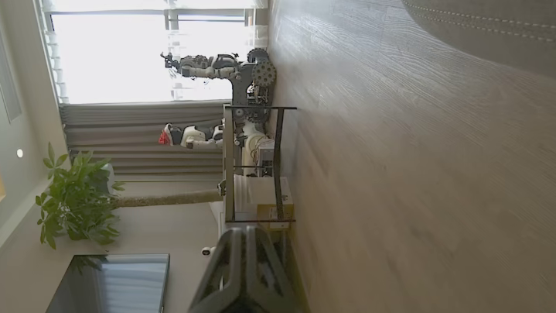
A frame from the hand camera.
plant (x, y):
column 80, row 201
